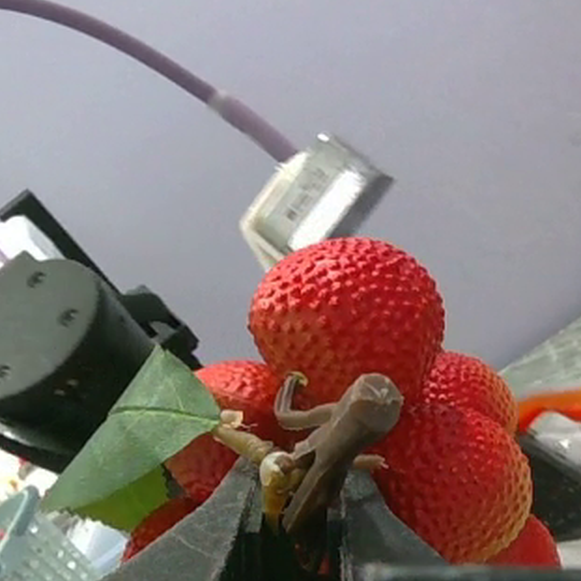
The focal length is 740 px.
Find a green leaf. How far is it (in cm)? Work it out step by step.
Pixel: (165, 411)
Opposite edges: (96, 505), (194, 375)
Apparent size = √((194 − 96)² + (505 − 375)²) = 163 px
Physical size ≈ 3.0 cm
Depth = focal length × physical size ÷ apparent size = 740 × 3.0 ÷ 163 = 13.6 cm
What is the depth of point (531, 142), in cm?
72.2
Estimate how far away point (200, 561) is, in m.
0.086
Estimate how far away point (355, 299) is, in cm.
13.6
